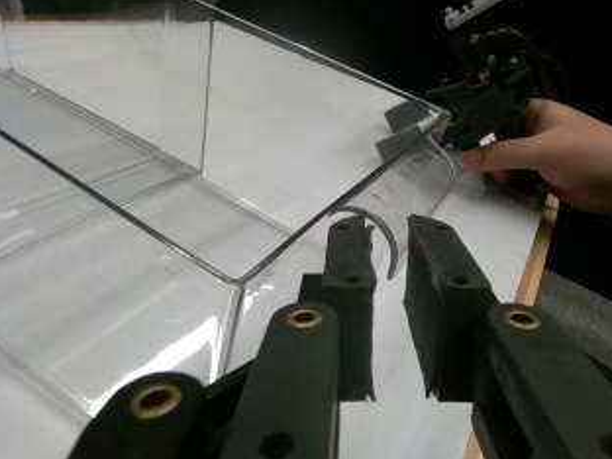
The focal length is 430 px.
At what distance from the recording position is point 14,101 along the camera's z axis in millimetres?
312

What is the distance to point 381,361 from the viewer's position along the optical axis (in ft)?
0.63

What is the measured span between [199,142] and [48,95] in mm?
138

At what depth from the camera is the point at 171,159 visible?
28.6 centimetres

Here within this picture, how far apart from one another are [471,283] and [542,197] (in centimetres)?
36.4

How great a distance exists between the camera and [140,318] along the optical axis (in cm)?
18.8

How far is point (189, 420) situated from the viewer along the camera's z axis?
52 millimetres

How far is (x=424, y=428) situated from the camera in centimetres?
16.8

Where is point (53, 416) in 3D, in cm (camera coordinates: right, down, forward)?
(-8.4, 6.3, 15.0)

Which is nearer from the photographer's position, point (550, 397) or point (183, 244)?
point (550, 397)

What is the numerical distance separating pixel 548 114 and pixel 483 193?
0.265ft

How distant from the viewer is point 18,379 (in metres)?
0.16

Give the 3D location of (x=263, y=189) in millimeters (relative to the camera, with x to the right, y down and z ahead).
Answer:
(-28, -27, 290)

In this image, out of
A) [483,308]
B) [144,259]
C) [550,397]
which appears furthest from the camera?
[144,259]

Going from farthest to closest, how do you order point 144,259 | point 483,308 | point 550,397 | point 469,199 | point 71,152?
point 469,199 > point 71,152 > point 144,259 > point 483,308 > point 550,397

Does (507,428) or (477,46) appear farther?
(477,46)

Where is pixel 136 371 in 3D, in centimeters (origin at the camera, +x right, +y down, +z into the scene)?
(-6.4, 5.4, 16.8)

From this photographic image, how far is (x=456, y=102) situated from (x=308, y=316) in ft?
1.13

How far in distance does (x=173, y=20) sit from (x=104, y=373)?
0.585ft

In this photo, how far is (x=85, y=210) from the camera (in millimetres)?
236

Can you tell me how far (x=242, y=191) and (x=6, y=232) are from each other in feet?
0.41

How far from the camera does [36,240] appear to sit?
0.21 metres

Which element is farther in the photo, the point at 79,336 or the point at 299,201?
the point at 299,201
